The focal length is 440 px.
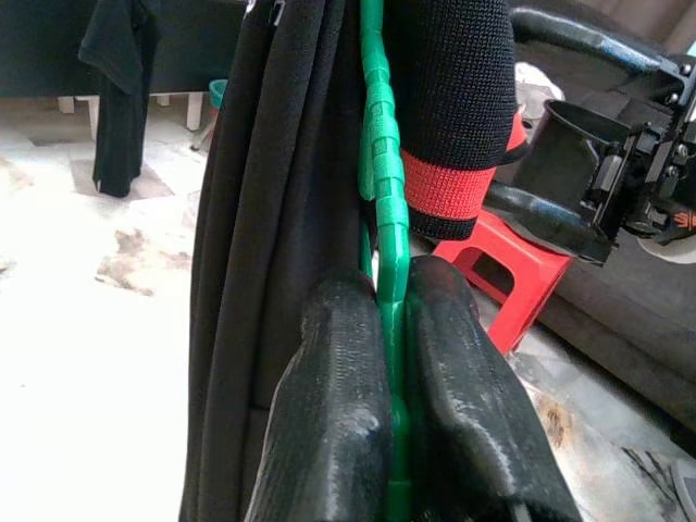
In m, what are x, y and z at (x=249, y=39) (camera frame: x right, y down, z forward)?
(-0.026, -0.056, 0.109)

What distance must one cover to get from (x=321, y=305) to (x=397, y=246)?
0.054 ft

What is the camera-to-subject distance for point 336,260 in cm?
12.6

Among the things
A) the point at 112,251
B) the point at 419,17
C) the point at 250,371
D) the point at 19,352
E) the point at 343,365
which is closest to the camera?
the point at 343,365

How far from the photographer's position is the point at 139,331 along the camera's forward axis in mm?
995

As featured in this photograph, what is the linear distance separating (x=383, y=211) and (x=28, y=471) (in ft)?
3.141

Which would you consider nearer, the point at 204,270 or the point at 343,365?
the point at 343,365

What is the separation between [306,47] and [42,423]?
0.976 m

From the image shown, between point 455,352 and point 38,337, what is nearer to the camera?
point 455,352

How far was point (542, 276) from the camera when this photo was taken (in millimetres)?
1040

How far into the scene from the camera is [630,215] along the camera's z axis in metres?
0.198

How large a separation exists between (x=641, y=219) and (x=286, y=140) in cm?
16.5

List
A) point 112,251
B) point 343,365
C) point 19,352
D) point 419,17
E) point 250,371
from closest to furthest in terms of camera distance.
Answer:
point 343,365
point 419,17
point 250,371
point 19,352
point 112,251

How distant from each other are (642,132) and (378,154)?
0.532 feet

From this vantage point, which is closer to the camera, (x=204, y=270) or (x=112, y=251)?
(x=204, y=270)

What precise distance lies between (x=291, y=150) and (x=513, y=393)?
0.077 metres

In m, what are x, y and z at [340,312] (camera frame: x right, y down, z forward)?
(-0.002, 0.008, 0.072)

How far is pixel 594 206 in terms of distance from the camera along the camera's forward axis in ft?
0.667

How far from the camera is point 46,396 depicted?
845 millimetres

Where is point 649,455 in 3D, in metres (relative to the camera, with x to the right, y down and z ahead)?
(0.831, 0.545, 1.227)

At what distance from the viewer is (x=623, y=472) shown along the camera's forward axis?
3.780 ft

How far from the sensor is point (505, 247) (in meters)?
1.078

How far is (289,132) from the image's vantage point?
0.354 feet
